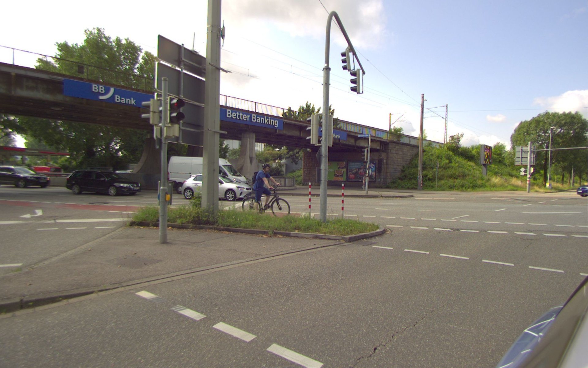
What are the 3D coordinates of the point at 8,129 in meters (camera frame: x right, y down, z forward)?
(-50.65, -8.80, 54.60)

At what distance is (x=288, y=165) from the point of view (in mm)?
64481

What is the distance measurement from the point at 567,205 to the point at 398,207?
1010 cm

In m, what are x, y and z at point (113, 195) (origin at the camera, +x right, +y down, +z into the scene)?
(-11.25, 0.92, 19.33)

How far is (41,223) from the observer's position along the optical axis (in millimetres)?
9204

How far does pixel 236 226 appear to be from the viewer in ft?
26.2

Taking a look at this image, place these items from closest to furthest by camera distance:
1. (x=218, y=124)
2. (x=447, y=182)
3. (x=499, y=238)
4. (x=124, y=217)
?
(x=499, y=238), (x=124, y=217), (x=218, y=124), (x=447, y=182)

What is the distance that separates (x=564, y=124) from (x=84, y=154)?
87384 millimetres

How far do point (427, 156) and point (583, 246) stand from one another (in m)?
39.7

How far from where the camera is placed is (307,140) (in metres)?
8.46

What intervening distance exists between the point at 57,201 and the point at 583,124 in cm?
6720

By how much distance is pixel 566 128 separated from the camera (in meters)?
49.0

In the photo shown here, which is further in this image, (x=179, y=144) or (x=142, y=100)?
(x=179, y=144)

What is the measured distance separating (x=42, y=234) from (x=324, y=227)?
7152 millimetres

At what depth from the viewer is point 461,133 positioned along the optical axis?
2082 inches

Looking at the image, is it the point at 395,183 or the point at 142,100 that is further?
the point at 395,183

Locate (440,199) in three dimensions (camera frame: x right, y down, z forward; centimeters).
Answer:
(1000, 120, 2022)

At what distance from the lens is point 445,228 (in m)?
9.10

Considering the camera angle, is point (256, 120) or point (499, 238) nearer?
point (499, 238)

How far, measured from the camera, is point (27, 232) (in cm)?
794

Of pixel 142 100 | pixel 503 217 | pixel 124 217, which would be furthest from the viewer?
pixel 503 217

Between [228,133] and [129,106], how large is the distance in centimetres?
2352

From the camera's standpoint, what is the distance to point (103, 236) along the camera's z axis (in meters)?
7.52
